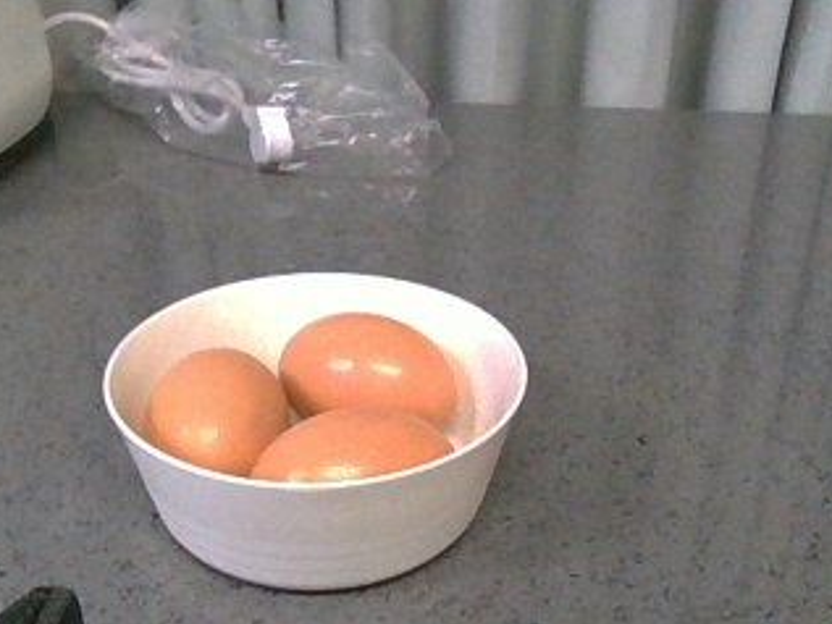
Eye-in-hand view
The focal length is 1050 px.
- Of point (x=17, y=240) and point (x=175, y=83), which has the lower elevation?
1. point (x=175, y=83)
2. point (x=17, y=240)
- 2. point (x=17, y=240)
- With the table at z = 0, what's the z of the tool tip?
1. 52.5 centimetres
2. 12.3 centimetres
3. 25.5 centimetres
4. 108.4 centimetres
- 2. 12.3 centimetres
